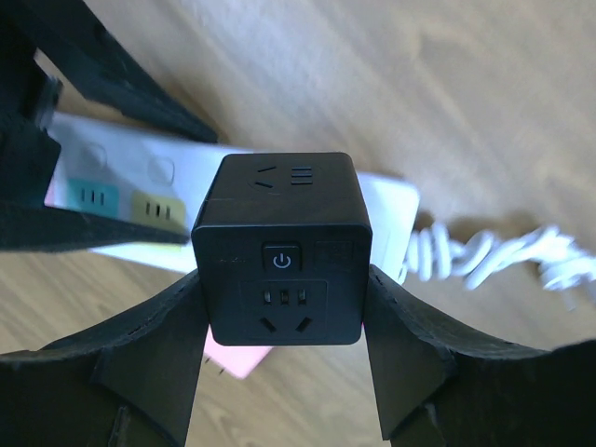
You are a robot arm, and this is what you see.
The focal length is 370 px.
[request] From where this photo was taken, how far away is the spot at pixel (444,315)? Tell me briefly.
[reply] Roughly 9.4 cm from the viewpoint.
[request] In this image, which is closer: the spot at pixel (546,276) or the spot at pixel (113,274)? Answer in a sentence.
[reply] That would be the spot at pixel (546,276).
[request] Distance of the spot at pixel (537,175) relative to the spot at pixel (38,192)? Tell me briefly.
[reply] About 26.9 cm, straight-line.
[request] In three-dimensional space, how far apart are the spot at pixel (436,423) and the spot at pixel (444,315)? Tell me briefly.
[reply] roughly 3.2 cm
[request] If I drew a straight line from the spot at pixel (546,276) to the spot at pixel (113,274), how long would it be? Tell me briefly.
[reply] Around 29.2 cm, point to point.
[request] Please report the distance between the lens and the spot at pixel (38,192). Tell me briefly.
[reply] 17.8 cm from the camera.
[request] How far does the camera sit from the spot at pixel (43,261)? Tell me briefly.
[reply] 27.4 cm from the camera.
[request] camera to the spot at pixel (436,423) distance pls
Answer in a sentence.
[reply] That's 6.8 cm.
